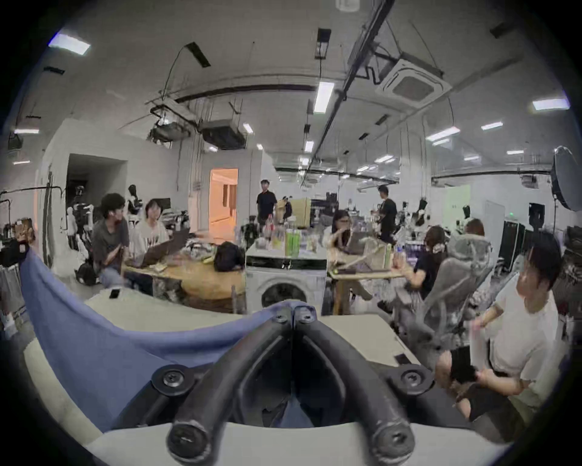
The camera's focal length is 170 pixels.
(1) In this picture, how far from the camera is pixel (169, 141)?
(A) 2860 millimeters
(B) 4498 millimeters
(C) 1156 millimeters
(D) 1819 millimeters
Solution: (B)
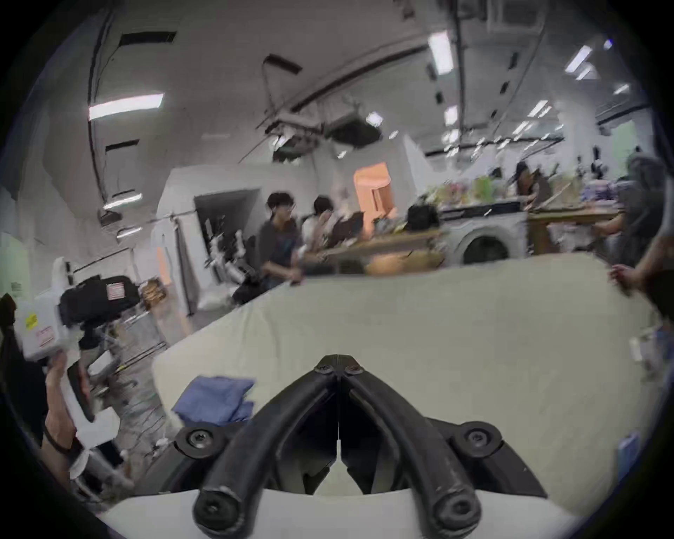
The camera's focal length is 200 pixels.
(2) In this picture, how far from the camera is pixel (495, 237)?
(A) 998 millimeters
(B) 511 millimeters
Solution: (A)
